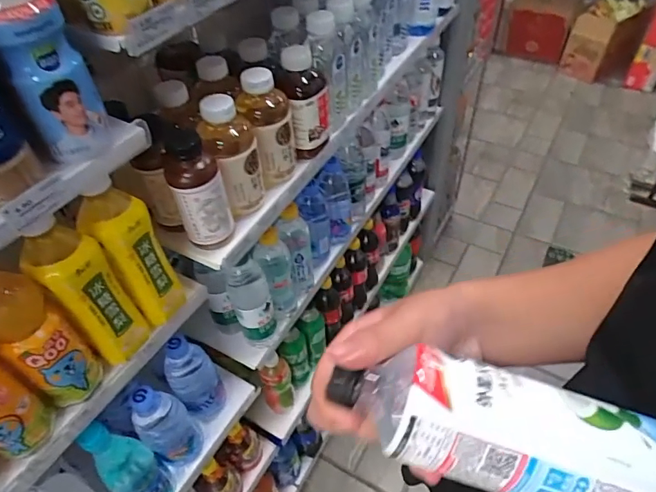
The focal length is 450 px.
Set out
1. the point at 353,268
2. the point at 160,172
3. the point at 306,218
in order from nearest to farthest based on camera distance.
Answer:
the point at 160,172 < the point at 306,218 < the point at 353,268

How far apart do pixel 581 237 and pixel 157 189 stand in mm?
1924

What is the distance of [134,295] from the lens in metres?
0.52

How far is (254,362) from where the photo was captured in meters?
0.80

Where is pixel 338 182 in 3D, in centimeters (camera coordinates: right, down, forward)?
(2.2, -12.6, 90.4)

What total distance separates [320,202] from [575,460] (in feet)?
2.22

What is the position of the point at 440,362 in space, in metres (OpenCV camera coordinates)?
(0.063, 0.066, 0.256)

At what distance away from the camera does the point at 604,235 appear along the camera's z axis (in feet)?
6.42

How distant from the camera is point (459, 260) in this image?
6.201 feet

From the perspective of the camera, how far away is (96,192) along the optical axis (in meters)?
0.44

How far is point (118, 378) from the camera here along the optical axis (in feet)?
1.71

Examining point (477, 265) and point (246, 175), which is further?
point (477, 265)

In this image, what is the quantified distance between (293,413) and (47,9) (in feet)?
3.00

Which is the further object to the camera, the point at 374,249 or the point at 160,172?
the point at 374,249

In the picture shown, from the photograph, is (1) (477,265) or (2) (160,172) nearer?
(2) (160,172)

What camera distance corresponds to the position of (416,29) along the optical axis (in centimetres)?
98.4

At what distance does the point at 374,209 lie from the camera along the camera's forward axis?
1.09m

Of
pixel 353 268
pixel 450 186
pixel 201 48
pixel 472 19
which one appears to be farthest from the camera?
pixel 450 186

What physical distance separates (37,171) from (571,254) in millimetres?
2017

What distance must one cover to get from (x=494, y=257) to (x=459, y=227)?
0.20 metres

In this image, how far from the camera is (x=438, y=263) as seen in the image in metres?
1.83

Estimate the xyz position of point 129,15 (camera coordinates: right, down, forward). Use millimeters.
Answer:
(-166, -193, 379)

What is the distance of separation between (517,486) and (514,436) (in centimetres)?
2.8
